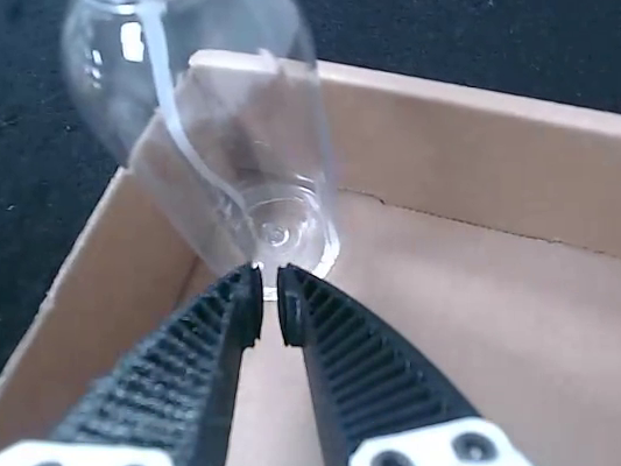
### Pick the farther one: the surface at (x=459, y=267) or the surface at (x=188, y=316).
the surface at (x=459, y=267)

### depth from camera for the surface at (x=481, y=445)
8.1cm

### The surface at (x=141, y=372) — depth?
9.6cm

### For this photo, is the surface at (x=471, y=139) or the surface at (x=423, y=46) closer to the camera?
the surface at (x=471, y=139)

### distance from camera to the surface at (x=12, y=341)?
16.3cm

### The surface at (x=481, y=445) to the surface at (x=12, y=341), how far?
14.3cm

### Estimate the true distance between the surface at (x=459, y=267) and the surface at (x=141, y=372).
9.4cm

